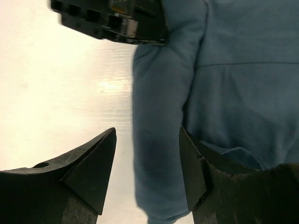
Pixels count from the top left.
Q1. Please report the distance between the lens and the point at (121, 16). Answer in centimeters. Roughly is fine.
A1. 11 cm.

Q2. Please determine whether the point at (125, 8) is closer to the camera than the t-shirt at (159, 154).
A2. yes

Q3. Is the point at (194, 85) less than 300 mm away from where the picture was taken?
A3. yes

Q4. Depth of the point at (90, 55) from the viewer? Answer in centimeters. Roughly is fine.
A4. 24 cm, roughly.

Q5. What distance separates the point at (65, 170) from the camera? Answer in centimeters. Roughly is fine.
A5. Its depth is about 7 cm.

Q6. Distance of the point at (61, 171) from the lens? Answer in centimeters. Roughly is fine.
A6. Looks like 7 cm.

